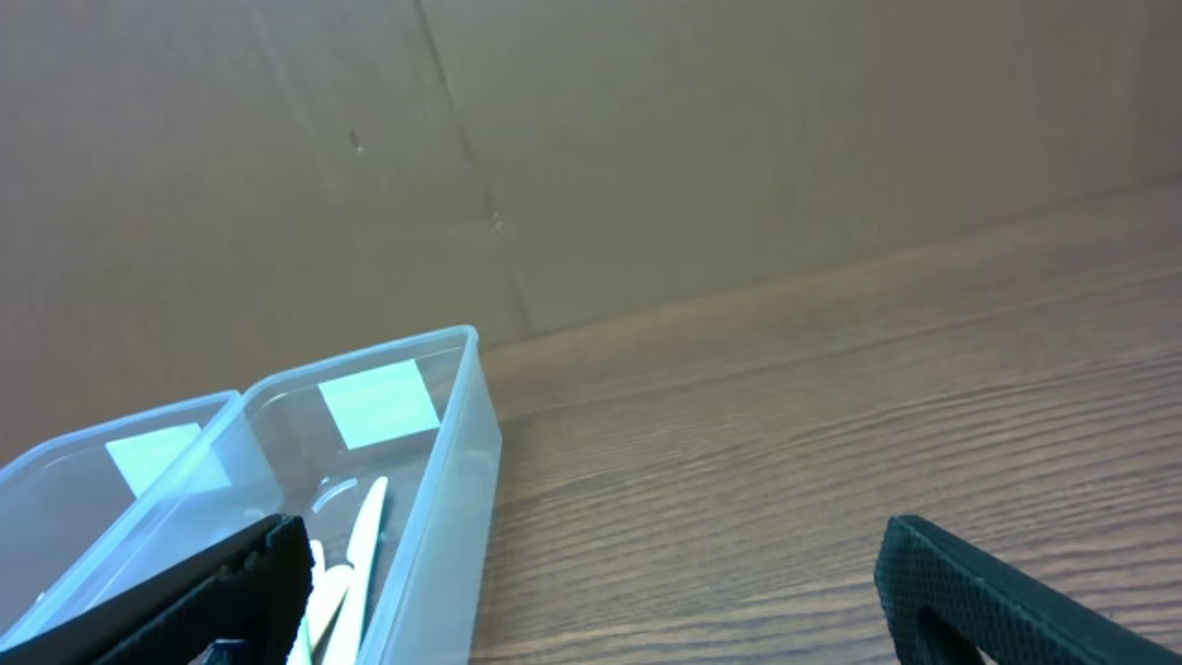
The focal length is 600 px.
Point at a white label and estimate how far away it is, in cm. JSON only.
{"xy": [379, 398], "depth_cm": 47.2}
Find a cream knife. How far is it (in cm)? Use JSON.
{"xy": [362, 542], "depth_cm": 40.7}
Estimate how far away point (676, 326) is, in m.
0.583
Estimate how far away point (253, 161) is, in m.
0.569
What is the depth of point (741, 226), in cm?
59.3
